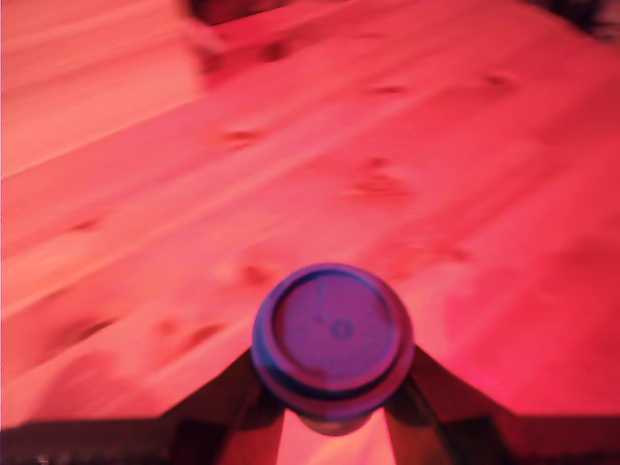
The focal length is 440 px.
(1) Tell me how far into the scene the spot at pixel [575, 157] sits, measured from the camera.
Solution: I'd say 38.5 centimetres.
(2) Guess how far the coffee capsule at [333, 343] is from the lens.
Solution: 8.7 centimetres from the camera.
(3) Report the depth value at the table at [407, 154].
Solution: That's 38.6 centimetres.
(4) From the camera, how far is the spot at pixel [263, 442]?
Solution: Close to 9.2 centimetres.
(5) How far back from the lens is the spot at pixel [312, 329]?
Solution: I'd say 8.8 centimetres.
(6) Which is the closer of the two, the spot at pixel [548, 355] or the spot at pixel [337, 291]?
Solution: It's the spot at pixel [337, 291].
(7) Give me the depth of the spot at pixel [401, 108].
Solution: 42.5 centimetres.
